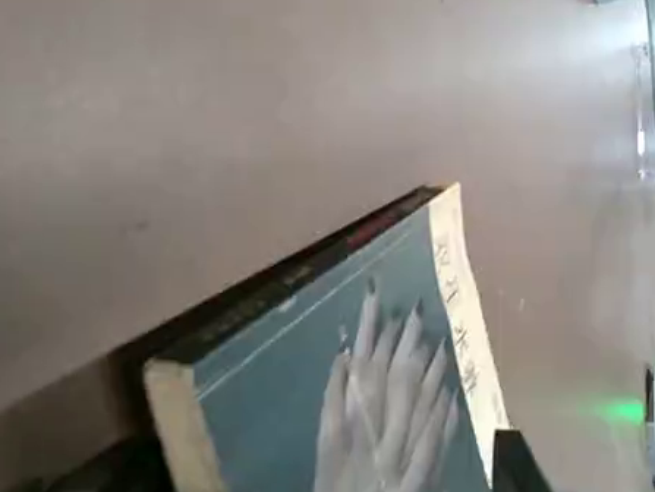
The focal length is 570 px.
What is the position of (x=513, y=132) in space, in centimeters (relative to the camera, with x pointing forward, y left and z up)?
(43.0, -14.4, 8.8)

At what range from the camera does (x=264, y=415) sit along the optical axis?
13.9 cm

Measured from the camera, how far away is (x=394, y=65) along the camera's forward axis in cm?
27.9

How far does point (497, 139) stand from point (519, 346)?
152mm

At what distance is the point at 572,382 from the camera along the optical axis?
0.532 meters

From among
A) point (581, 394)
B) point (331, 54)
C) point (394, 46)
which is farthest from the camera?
point (581, 394)

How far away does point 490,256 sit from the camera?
14.53 inches

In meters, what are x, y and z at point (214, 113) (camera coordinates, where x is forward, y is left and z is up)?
(0.180, 0.035, 0.041)

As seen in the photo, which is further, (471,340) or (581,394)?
(581,394)

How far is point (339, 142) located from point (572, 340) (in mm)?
413

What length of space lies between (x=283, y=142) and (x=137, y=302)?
0.082m

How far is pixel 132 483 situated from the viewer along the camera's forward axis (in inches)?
4.59

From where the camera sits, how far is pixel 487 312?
14.05 inches

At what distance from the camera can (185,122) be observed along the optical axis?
170mm

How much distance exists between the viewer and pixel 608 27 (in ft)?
2.916

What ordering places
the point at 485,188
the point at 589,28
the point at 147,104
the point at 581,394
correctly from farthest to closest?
the point at 589,28 → the point at 581,394 → the point at 485,188 → the point at 147,104

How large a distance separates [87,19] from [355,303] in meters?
0.110

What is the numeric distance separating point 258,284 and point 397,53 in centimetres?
15.4

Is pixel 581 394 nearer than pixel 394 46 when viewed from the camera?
No

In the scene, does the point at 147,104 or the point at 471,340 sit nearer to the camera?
the point at 147,104

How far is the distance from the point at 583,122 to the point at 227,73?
595mm

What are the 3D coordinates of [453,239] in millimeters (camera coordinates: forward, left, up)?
(281, -63, 3)

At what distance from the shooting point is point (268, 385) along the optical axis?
0.142 metres
